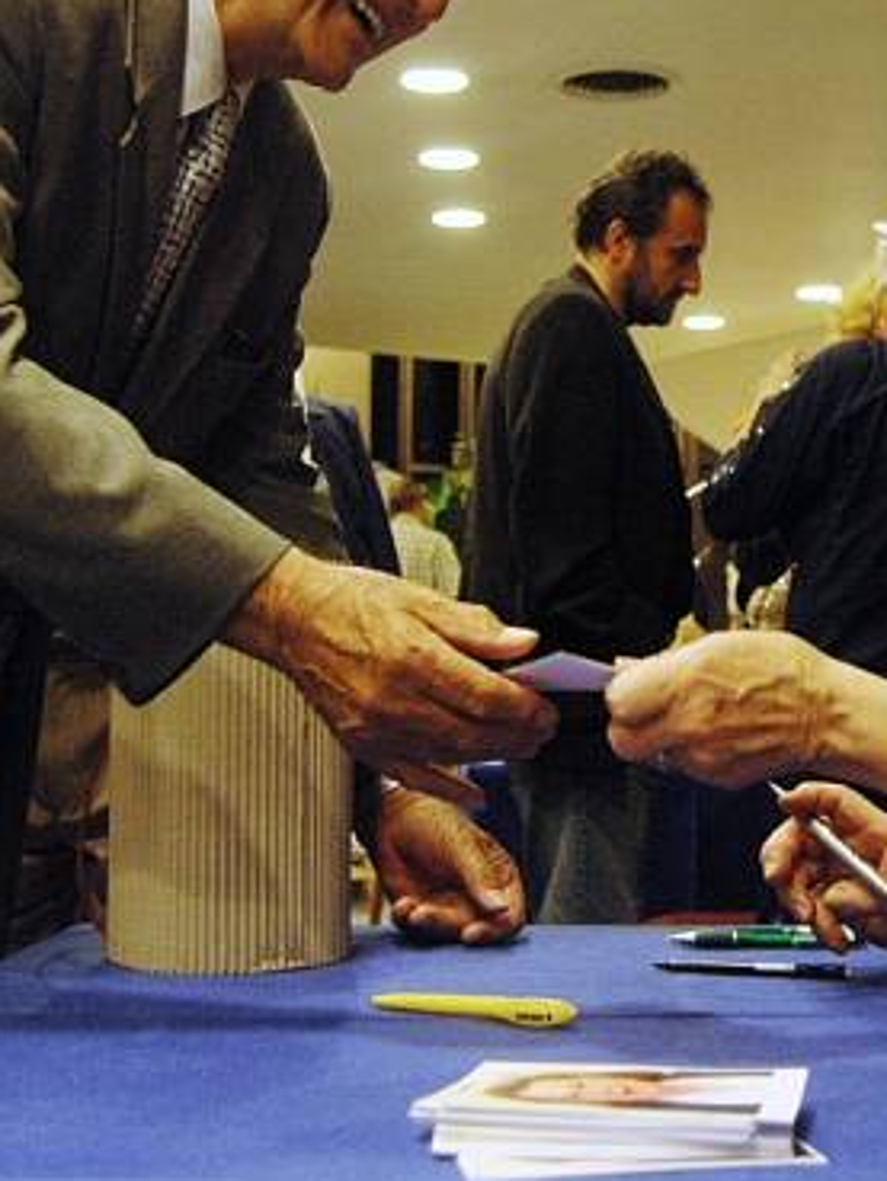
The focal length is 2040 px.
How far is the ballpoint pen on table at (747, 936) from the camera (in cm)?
177.5
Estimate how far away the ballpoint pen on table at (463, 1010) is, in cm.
134.4
